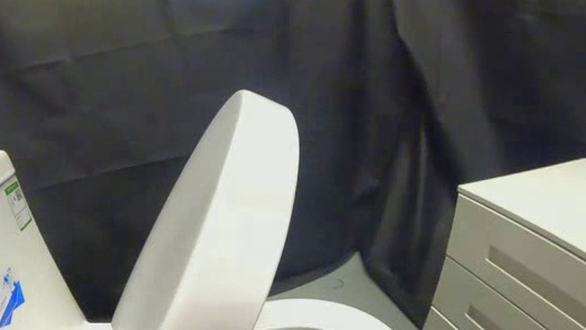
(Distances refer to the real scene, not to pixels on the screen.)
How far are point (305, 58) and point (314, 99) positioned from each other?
0.15m

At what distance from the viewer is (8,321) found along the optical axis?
0.768ft

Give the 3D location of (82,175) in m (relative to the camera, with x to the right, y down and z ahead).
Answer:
(-0.570, 0.014, 0.884)

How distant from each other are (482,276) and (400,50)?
0.90 m

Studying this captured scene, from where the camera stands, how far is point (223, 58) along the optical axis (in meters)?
0.99

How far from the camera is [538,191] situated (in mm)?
459

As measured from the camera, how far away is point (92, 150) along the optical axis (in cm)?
88.4

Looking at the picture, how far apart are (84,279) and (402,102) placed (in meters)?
1.18

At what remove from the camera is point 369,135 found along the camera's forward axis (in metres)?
1.19

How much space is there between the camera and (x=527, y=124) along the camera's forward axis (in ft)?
2.62

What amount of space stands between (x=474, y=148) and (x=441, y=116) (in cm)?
14.2

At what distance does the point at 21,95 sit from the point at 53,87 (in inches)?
3.72

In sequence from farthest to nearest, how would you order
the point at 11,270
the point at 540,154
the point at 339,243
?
the point at 339,243 → the point at 540,154 → the point at 11,270

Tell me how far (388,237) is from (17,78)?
125.3 centimetres

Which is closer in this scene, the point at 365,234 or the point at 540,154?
the point at 540,154

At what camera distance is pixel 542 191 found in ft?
1.50

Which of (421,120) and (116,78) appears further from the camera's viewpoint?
(421,120)

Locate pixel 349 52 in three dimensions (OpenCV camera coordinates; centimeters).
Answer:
(19.0, -42.6, 114.3)

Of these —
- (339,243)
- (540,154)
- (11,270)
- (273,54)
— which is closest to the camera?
(11,270)

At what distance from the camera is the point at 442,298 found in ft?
1.70

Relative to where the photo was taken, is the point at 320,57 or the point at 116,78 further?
the point at 320,57

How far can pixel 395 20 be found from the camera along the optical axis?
1.09 metres

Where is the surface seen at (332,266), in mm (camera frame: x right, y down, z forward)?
(150, 414, 1267)
